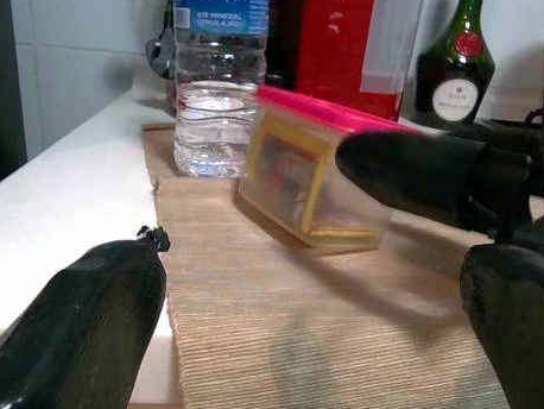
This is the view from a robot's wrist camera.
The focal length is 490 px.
Between the spot at pixel column 212, row 104 and the container located at column 310, row 171, the distance is 4.5 inches.
The container located at column 310, row 171 and the spot at pixel column 479, row 155 differ in depth, and the closer of them is the spot at pixel column 479, row 155.
A straight line from the spot at pixel column 145, row 20 to the spot at pixel column 221, row 322 would be 23.3 inches long.
Along the camera's viewing axis, the spot at pixel column 43, row 340 is 2.4 inches out.
Of the spot at pixel column 352, row 372 and the spot at pixel column 145, row 20, the camera is closer to the spot at pixel column 352, row 372.
